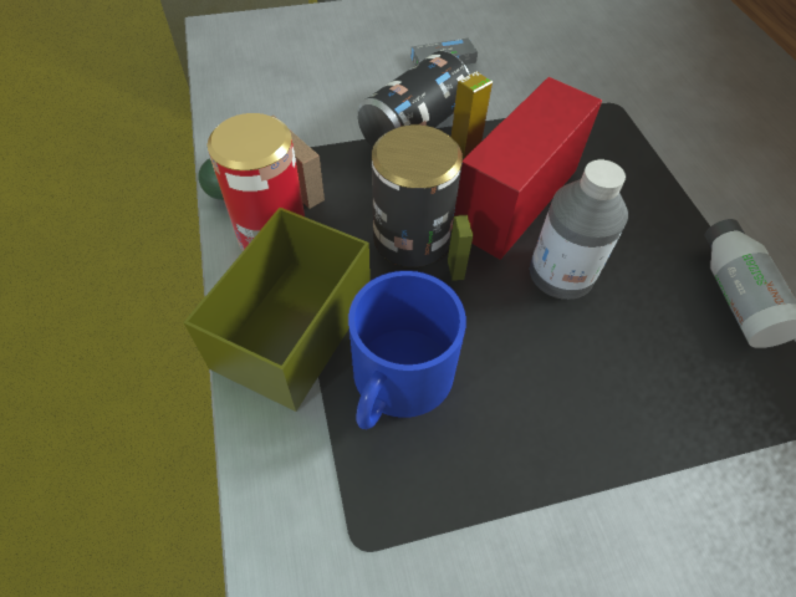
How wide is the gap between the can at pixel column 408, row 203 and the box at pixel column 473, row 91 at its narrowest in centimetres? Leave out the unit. 7
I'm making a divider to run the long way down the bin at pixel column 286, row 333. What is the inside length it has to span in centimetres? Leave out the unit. 12
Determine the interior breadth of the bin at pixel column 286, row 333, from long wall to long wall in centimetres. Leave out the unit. 8
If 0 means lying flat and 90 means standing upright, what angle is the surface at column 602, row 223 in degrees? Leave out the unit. 55
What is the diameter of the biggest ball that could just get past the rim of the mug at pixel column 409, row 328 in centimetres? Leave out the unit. 7
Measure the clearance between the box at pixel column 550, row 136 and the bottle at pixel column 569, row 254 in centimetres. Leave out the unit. 2
